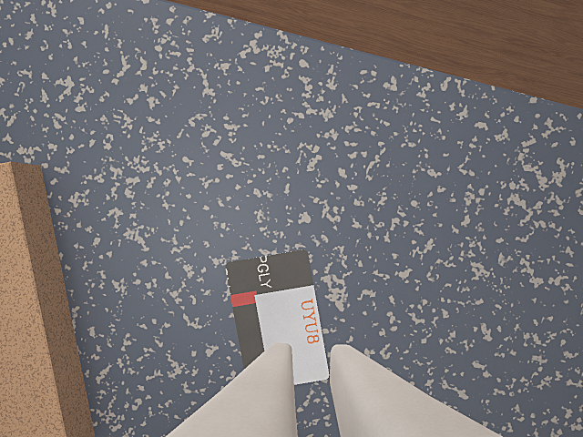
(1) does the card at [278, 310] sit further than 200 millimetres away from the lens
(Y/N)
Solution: Y
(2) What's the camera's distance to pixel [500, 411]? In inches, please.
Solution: 11.0 inches
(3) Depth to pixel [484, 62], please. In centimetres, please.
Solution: 99.1 centimetres
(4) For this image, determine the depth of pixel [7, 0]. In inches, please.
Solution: 10.7 inches
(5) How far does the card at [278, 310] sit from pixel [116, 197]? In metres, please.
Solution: 0.128 metres
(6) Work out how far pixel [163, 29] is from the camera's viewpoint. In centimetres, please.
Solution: 27.2 centimetres
